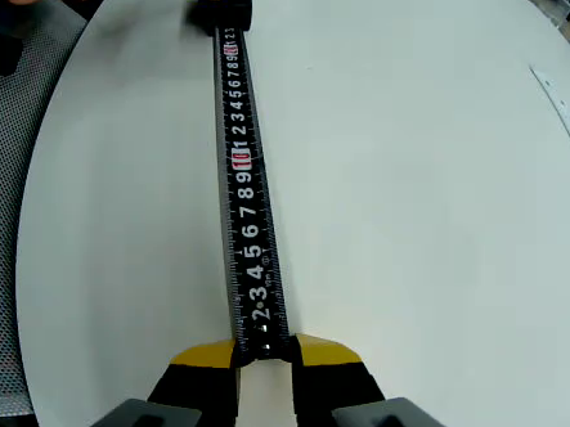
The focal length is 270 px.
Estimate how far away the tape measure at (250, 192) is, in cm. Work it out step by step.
Physical size: about 2.3 cm
Edge pixels: (222, 197), (268, 190)
Size in the image = sqrt((268 - 222)^2 + (197 - 190)^2) = 47 px
Depth = focal length * physical size / size in the image = 270 * 2.3 / 47 = 13.2 cm
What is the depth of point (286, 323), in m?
0.11
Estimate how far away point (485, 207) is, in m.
0.14
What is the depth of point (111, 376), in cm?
12.2
